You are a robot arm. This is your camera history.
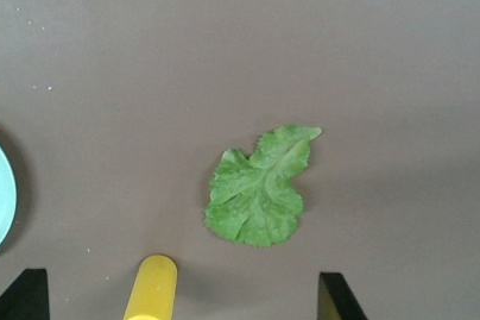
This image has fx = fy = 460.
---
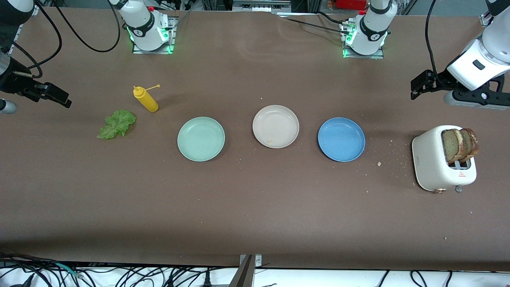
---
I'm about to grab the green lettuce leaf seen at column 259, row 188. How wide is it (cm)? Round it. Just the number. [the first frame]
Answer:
10
